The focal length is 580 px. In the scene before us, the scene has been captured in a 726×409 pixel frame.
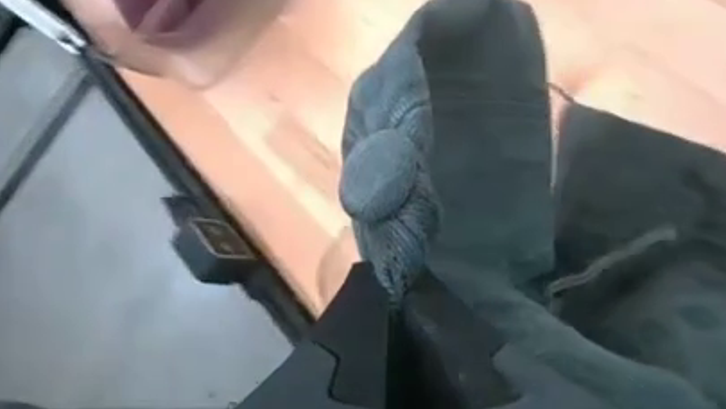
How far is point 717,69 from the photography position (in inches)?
14.06

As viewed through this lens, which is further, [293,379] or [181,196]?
[181,196]

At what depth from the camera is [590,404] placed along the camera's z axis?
59 millimetres

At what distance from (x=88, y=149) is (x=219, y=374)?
0.913 m

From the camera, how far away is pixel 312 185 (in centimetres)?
47.1

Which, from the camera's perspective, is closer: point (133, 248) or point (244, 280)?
point (244, 280)

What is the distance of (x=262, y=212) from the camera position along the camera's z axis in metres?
0.490

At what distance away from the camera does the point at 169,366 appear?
1.671m

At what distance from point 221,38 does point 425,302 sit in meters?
0.498

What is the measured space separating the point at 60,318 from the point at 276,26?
176.1cm

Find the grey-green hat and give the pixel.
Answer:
[461, 173]

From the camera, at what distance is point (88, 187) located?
191.3 cm

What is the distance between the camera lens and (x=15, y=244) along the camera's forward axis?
2047mm

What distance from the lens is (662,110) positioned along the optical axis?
14.44 inches

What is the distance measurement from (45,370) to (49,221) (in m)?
0.504

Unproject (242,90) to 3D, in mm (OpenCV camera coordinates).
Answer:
(-109, -103, 518)

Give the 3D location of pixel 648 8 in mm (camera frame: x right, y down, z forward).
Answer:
(185, -127, 379)

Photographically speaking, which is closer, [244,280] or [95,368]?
[244,280]
